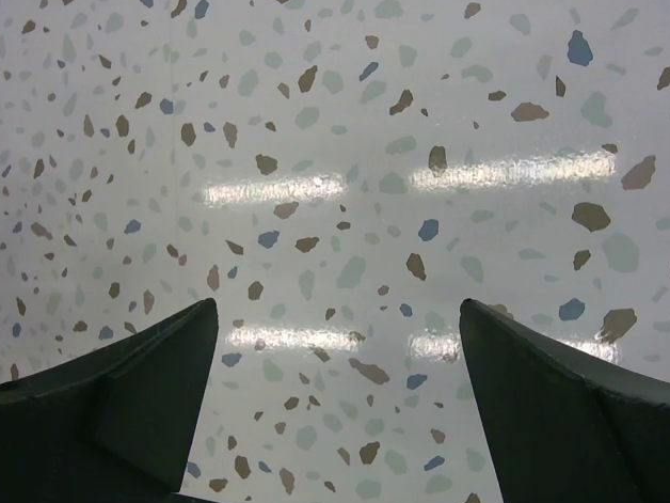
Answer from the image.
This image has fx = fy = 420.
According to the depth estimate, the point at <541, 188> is twenty-six centimetres from the camera.
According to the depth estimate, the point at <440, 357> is twenty-eight centimetres from the camera.
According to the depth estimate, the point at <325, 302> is thirty-one centimetres from the camera.
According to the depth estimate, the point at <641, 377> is eight centimetres from the camera.
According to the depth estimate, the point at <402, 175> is twenty-nine centimetres from the camera.
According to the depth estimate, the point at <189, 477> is thirty-five centimetres from the camera.
